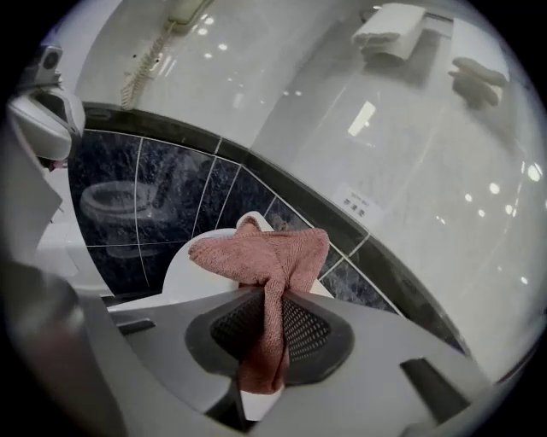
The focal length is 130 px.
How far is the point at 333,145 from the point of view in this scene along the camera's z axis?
243 millimetres

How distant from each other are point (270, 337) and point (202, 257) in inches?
3.67

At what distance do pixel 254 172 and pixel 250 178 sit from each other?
0.03 metres

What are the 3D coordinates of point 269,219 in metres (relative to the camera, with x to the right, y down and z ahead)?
(-0.016, -0.004, 0.364)

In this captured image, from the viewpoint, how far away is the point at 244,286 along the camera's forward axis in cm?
10.2

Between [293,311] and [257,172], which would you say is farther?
[257,172]

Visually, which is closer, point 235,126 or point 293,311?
point 293,311

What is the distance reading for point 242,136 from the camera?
0.38 m

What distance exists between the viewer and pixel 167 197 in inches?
14.05

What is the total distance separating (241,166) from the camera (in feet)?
1.51

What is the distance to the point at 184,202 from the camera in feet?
1.35

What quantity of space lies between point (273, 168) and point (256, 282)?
12.86 inches

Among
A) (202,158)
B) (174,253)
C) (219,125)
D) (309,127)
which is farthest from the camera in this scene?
(174,253)

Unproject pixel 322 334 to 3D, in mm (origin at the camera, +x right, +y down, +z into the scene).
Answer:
(25, 59, 52)

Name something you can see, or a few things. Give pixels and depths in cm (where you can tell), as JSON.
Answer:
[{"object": "pinkish-brown cloth", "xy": [267, 257], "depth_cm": 10.9}, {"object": "raised toilet lid", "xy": [184, 269]}]

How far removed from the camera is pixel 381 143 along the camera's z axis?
18.1 centimetres

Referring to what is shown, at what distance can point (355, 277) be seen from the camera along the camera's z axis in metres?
0.22

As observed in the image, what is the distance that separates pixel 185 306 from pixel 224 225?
511mm
